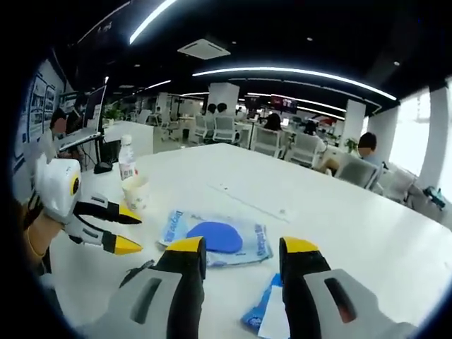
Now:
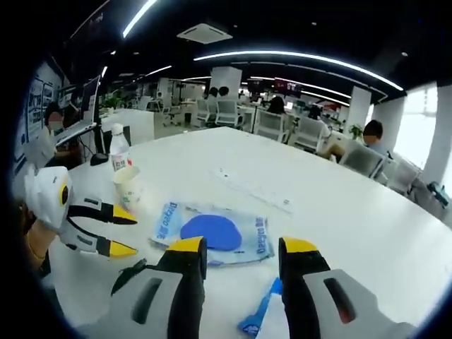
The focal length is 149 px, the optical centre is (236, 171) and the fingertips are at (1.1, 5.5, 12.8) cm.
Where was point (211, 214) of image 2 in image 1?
[214, 221]
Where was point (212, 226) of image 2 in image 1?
[215, 231]
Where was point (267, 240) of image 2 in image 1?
[266, 243]
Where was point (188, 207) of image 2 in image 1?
[193, 216]
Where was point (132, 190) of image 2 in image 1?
[140, 197]
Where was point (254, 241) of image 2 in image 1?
[254, 244]
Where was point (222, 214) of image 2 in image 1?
[224, 221]
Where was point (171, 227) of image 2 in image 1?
[177, 232]
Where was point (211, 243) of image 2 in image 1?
[214, 246]
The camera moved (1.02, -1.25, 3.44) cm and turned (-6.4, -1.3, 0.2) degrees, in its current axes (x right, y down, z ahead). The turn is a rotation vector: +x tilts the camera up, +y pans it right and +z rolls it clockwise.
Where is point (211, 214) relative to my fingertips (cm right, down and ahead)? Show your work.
In image 1: (214, 221)
Lens distortion: too large to triangulate
Estimated depth ≈ 29.4 cm
Right of the camera ≈ -5.0 cm
Down from the camera ≈ 8.8 cm
Offset = (right, down, depth) - fingertips = (-5.0, 8.8, 29.4) - (1.1, 5.5, 12.8) = (-6.1, 3.3, 16.6) cm
Between the fingers? no
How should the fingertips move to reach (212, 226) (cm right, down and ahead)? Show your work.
In image 1: (215, 231)
Lens distortion: too large to triangulate
Estimated depth ≈ 26.6 cm
Right of the camera ≈ -4.5 cm
Down from the camera ≈ 10.4 cm
Offset = (right, down, depth) - fingertips = (-4.5, 10.4, 26.6) - (1.1, 5.5, 12.8) = (-5.6, 4.9, 13.8) cm
Between the fingers? no
